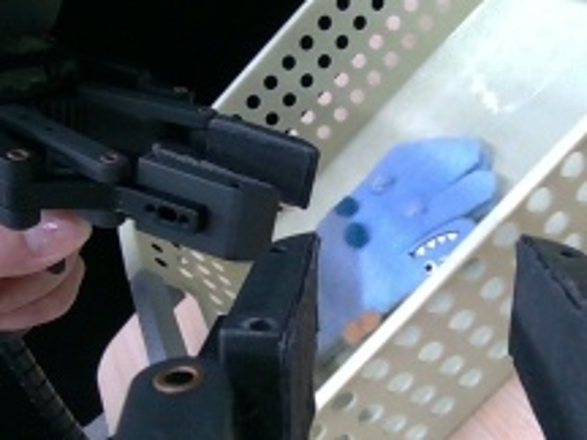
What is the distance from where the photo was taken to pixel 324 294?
0.927 ft

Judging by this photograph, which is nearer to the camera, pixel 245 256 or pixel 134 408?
pixel 134 408

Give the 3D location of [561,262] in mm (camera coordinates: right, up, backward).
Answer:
(42, -7, -88)

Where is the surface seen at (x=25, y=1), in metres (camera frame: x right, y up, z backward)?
(-0.090, 0.074, -0.212)

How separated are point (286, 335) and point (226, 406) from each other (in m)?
0.011

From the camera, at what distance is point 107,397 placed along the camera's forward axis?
16.73 inches

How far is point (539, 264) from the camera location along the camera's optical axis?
90 millimetres

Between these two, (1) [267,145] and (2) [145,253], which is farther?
(2) [145,253]

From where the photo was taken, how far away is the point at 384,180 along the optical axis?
0.973 ft

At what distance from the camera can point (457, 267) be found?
0.171m

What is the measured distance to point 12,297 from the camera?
230mm

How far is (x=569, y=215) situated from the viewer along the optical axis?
0.187 m

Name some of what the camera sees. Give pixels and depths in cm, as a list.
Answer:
- blue glove (400, 229): 27.7 cm

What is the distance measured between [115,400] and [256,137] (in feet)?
0.920

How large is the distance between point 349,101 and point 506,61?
0.097m

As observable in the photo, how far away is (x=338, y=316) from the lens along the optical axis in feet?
0.890

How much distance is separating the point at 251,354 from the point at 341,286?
0.688 ft

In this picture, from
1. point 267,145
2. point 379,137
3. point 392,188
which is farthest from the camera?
point 379,137
